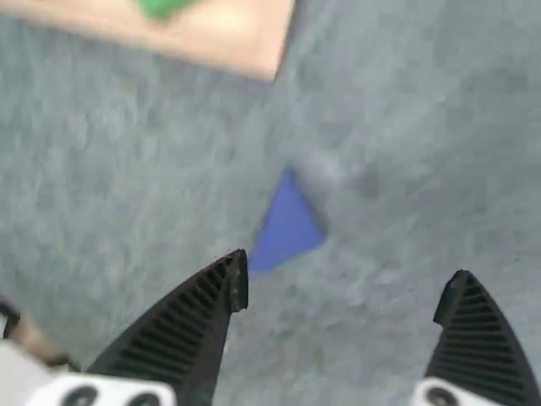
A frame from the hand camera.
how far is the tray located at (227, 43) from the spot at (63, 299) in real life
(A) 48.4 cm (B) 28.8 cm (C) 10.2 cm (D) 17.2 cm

D

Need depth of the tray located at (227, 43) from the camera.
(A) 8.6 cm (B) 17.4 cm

B

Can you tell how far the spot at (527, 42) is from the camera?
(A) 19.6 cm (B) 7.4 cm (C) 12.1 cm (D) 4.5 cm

A

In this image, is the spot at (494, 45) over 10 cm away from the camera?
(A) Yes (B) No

A

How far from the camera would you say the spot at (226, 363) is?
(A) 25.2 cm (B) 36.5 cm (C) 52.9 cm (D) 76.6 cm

A

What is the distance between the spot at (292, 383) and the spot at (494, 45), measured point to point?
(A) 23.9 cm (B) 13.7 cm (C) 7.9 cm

A

